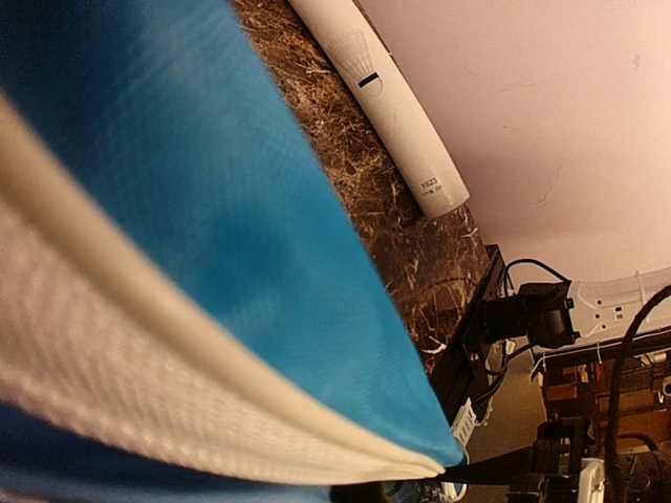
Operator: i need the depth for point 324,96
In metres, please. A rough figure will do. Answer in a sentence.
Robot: Point 324,96 lies at roughly 0.37 m from the camera.
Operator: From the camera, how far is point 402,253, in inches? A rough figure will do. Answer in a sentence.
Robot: Measured from the camera, point 402,253 is 15 in away.
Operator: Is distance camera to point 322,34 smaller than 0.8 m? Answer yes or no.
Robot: yes
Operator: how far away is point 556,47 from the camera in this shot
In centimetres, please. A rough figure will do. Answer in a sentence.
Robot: The range from the camera to point 556,47 is 45 cm.
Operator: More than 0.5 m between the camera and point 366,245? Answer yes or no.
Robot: no
